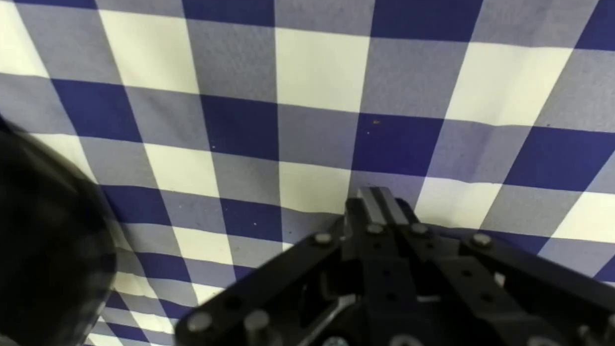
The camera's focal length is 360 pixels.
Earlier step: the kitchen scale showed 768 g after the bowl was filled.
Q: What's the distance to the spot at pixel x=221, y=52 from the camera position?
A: Roughly 18.4 centimetres.
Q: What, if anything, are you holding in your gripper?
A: Nothing visible
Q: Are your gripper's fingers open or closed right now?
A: They look closed
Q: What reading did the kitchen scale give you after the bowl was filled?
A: The kitchen scale showed 768 g.
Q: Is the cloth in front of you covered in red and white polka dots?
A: No, the cloth has a blue and white checked pattern.
